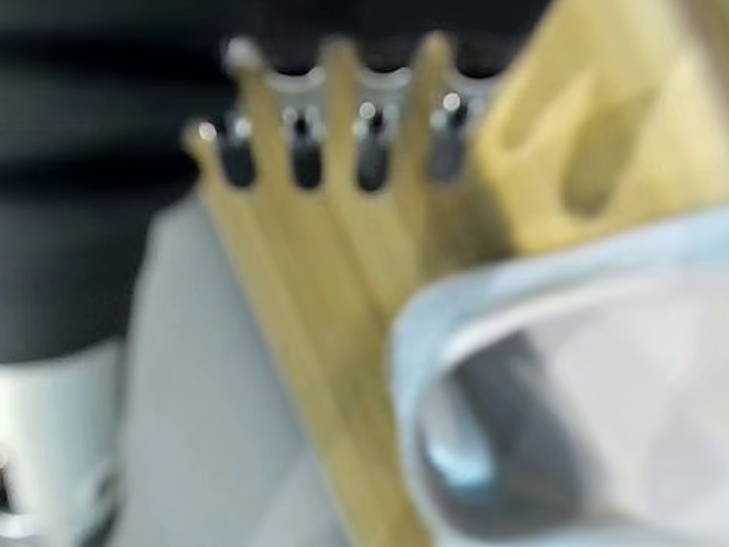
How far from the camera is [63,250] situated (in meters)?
0.069

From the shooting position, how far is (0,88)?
0.053 metres

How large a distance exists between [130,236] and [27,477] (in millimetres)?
61

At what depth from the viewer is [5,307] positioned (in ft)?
0.236

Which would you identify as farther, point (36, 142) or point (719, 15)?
point (719, 15)

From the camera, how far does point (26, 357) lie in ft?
0.262

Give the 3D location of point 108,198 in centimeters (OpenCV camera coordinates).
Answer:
(-3.7, -1.1, 6.7)

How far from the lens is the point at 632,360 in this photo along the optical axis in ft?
0.626

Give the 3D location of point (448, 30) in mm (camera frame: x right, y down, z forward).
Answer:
(13, -38, 74)

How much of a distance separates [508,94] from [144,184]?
0.580 ft

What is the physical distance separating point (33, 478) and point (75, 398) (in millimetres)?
23

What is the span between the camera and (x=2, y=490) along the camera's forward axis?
97mm

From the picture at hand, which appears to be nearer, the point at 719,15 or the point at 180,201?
the point at 180,201

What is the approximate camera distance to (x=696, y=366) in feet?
0.618

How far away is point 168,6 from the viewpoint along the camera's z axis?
0.054m
